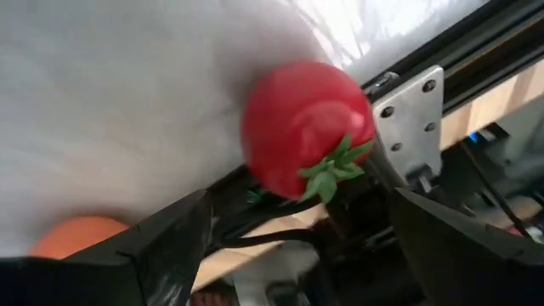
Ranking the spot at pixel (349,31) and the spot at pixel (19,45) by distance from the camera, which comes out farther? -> The spot at pixel (349,31)
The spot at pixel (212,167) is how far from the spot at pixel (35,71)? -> 11.4 cm
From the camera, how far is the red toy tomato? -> 12.2 cm
